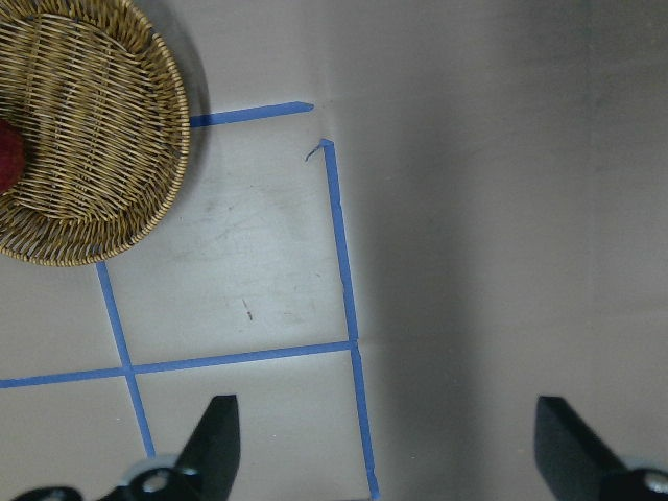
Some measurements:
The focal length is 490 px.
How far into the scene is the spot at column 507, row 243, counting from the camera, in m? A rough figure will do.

In this image, the depth of the spot at column 507, row 243 is roughly 0.47 meters.

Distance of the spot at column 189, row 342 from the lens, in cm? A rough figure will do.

The distance from the camera to the spot at column 189, row 342 is 50 centimeters.

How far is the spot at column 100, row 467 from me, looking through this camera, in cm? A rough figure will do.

The depth of the spot at column 100, row 467 is 55 centimeters.

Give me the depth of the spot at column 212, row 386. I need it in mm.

The spot at column 212, row 386 is at a depth of 517 millimeters.

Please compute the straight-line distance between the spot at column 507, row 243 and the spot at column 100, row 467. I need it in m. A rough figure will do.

The segment joining the spot at column 507, row 243 and the spot at column 100, row 467 has a length of 0.51 meters.

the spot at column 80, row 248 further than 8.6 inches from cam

yep

